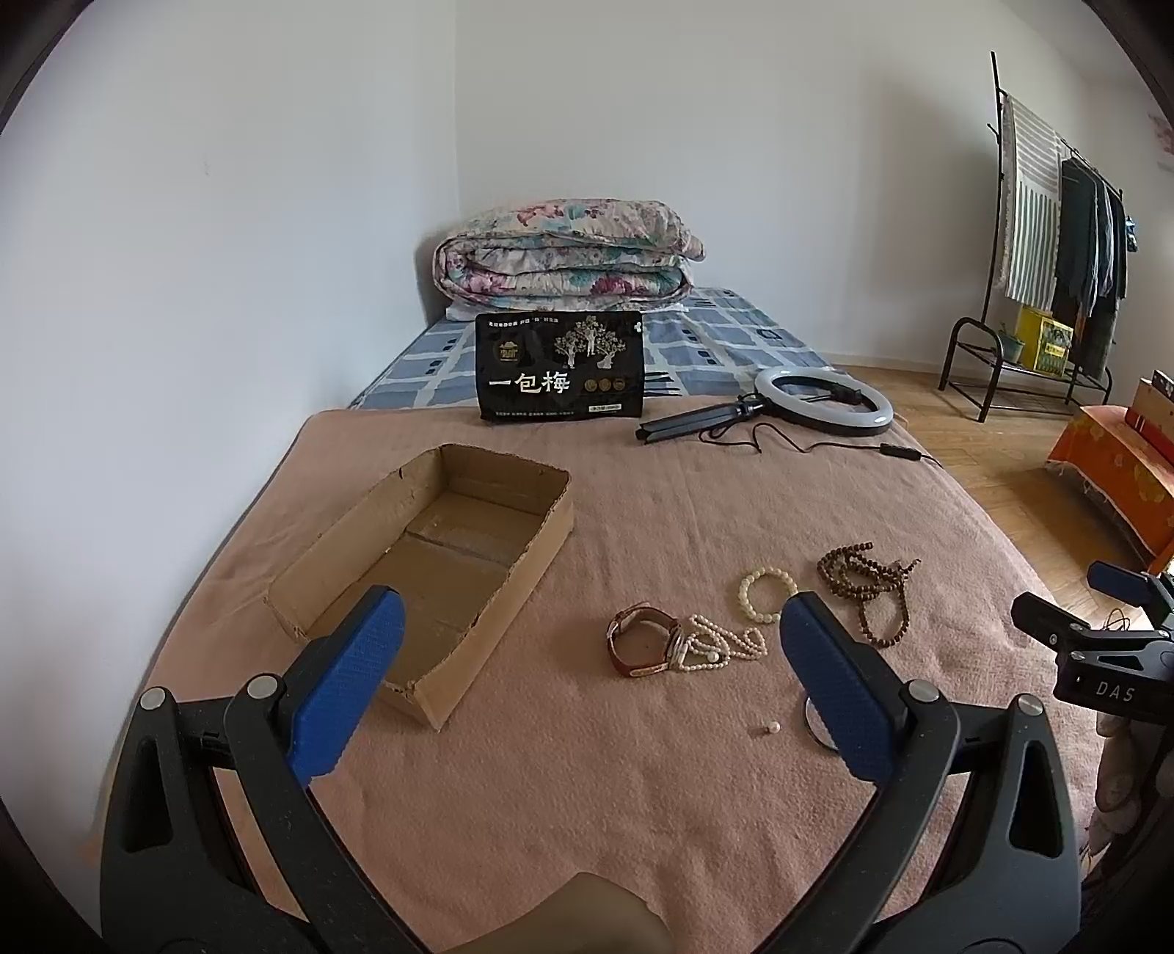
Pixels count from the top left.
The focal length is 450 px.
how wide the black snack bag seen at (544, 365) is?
15.1cm

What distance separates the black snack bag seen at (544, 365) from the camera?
61.6cm

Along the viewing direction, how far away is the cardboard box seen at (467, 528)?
44.2cm

